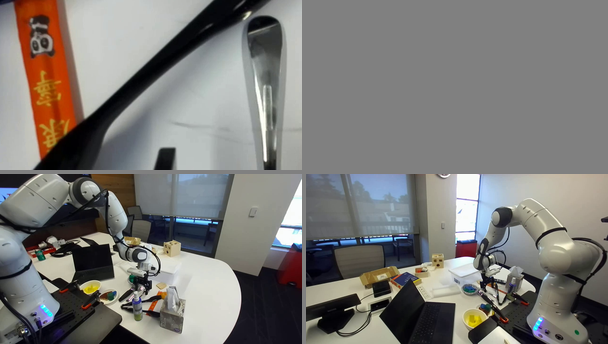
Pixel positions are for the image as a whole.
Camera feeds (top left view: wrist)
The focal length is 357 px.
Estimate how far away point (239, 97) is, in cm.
19.6
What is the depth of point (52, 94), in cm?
19.7
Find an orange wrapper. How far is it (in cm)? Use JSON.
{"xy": [46, 65], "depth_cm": 19.8}
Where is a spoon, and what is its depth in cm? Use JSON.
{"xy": [271, 81], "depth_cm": 19.4}
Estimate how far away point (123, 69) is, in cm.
20.2
